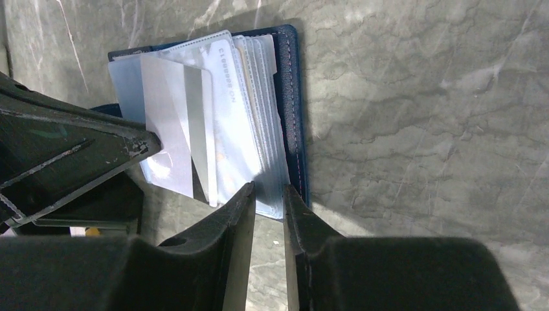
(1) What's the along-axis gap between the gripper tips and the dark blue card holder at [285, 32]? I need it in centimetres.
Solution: 3.7 cm
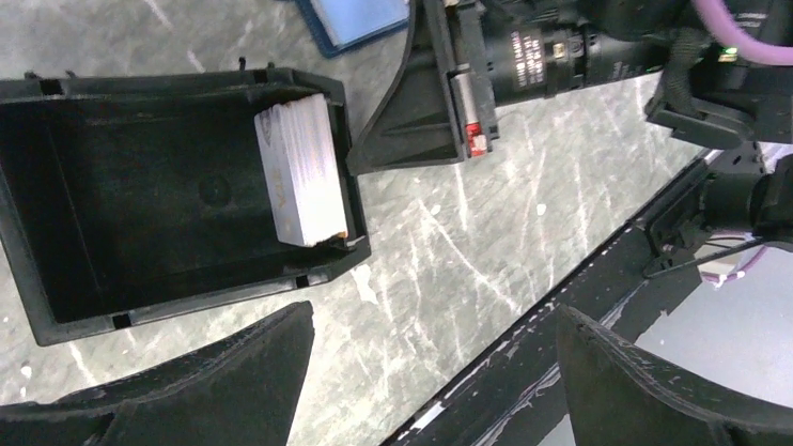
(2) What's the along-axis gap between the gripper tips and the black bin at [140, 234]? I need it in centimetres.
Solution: 11.2 cm
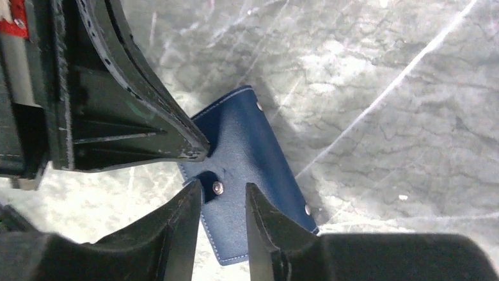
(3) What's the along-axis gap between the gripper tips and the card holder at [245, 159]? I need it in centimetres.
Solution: 3.1 cm
